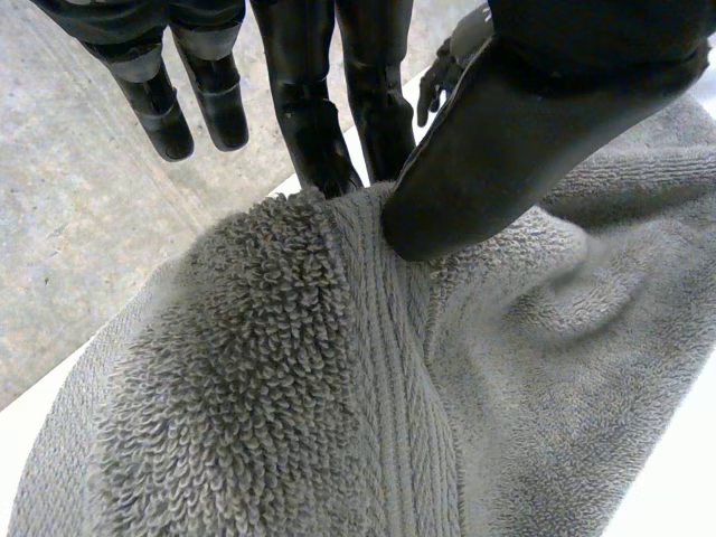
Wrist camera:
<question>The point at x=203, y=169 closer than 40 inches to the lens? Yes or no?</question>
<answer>Yes</answer>
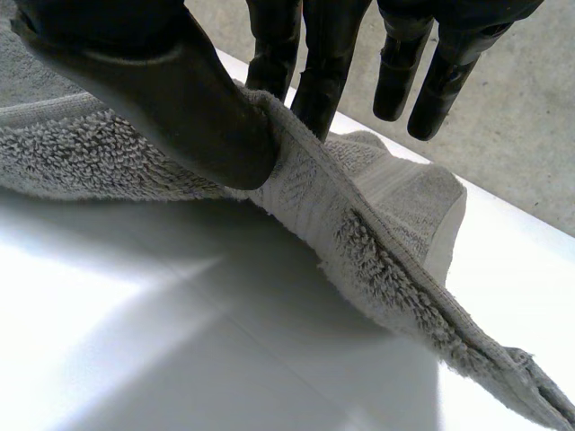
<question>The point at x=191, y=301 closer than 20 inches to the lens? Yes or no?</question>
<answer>Yes</answer>
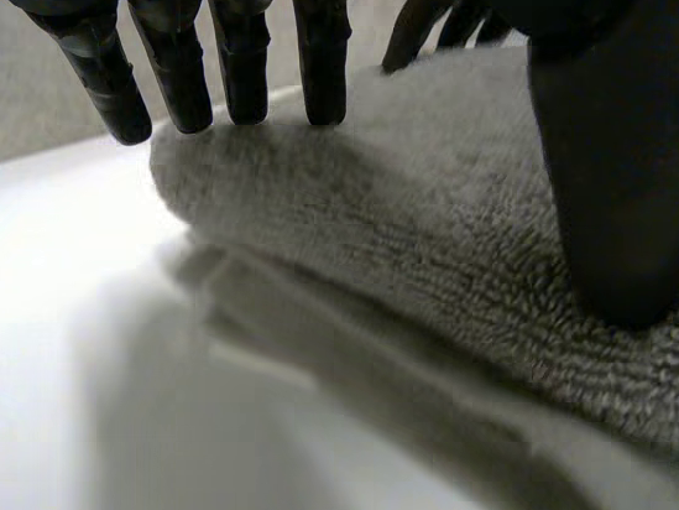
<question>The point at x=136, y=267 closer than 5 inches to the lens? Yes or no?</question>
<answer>No</answer>
